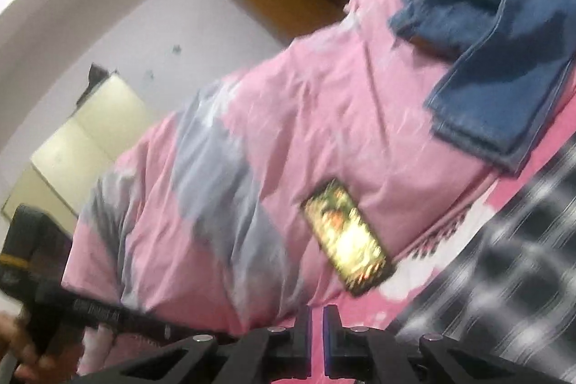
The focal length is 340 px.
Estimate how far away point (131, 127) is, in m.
1.50
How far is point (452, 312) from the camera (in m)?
0.28
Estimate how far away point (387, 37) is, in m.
0.51
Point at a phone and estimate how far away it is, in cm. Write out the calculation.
Position in the image: (356, 254)
Edge pixels: (323, 251), (368, 223)
Size in pixels = √((368 − 323)² + (251 − 223)²) = 53 px
Real size ≈ 7.5 cm
Distance from the camera = focal length × real size / size in pixels = 340 × 7.5 / 53 = 48.1 cm
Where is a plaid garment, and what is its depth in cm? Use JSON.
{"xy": [568, 285], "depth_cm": 19.9}
